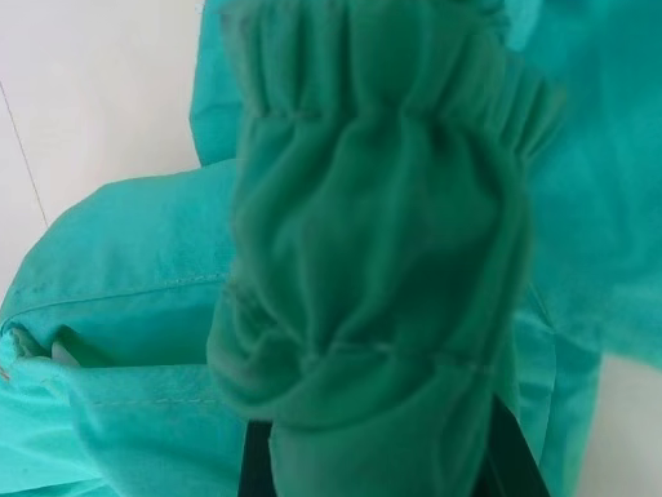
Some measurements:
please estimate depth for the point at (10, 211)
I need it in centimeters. Roughly 24.8 centimeters from the viewpoint.
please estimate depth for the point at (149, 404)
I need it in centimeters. Roughly 10.8 centimeters from the viewpoint.
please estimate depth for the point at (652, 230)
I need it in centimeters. Roughly 11.8 centimeters from the viewpoint.
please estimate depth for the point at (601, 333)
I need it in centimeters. Roughly 12.6 centimeters from the viewpoint.
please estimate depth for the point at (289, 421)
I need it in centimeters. Roughly 6.1 centimeters from the viewpoint.
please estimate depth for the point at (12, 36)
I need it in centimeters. Roughly 25.0 centimeters from the viewpoint.
